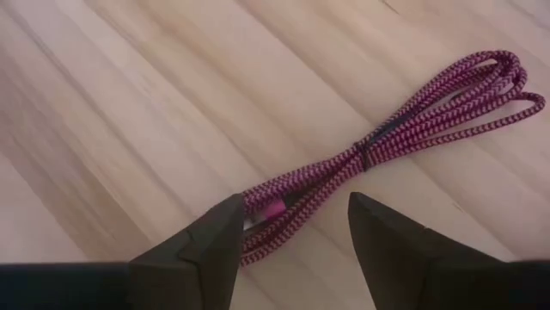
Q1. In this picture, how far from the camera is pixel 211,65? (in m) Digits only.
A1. 0.149

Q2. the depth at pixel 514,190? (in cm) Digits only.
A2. 13.1

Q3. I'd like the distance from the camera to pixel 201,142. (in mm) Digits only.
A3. 143

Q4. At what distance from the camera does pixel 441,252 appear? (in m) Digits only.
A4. 0.063

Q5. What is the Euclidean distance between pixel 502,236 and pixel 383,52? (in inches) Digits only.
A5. 4.1

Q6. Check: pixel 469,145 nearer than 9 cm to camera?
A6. nope

